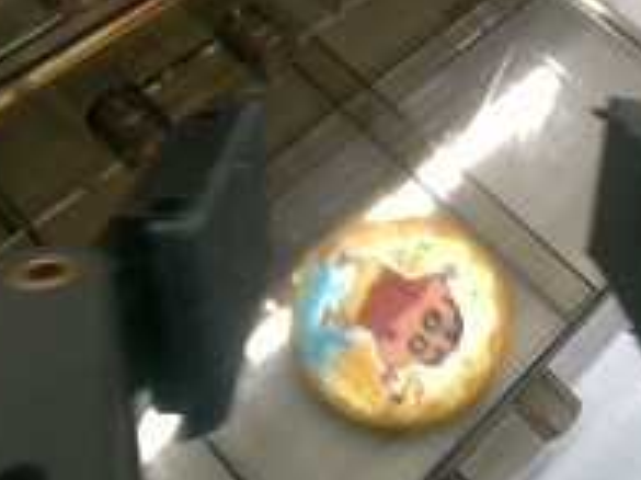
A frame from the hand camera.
From the lens, the round cartoon badge at (x=399, y=320) is about 0.147 metres away.
In this image, the depth of pixel (x=54, y=57) is roughly 0.101 metres.
The distance from the camera to pixel (x=343, y=162) comes out to 0.168 metres.
